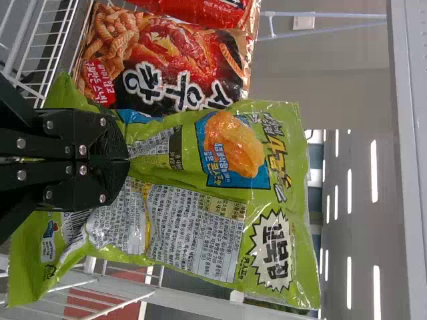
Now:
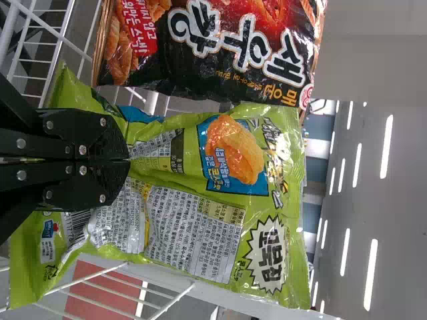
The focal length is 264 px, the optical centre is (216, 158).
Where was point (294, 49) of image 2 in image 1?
[224, 94]
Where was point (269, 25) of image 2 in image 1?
[201, 78]
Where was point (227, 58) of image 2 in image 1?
[169, 104]
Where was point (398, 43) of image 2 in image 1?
[361, 76]
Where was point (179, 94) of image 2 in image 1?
hidden
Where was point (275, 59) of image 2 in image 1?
[209, 102]
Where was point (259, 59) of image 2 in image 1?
[195, 103]
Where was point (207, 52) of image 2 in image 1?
[154, 100]
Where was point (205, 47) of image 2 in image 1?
[151, 97]
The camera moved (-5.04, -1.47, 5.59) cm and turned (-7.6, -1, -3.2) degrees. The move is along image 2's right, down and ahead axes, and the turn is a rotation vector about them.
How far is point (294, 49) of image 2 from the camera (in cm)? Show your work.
Same point in image 1: (224, 94)
Lens distortion: small
Corrected for the turn = (224, 94) rotated by (7.6, 1, 3.2) degrees = (234, 56)
Parallax in x = 234 - 294 = -60 px
Pixels from centre = 234 - 216 = 18 px
Depth = (focal length * move right - pixels from centre * move ahead) / parallax = (264 * (-5.04) - 18 * 5.59) / (-60) = (-1330.56 - 100.62) / (-60) = -1431.18 / (-60) = 23.9 cm
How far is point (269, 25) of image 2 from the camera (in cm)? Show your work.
Same point in image 1: (201, 78)
Lens distortion: small
Corrected for the turn = (201, 78) rotated by (7.6, 1, 3.2) degrees = (211, 37)
Parallax in x = 211 - 269 = -58 px
Pixels from centre = 211 - 216 = -5 px
Depth = (focal length * move right - pixels from centre * move ahead) / parallax = (264 * (-5.04) - (-5) * 5.59) / (-58) = (-1330.56 - (-27.95)) / (-58) = -1302.61 / (-58) = 22.5 cm
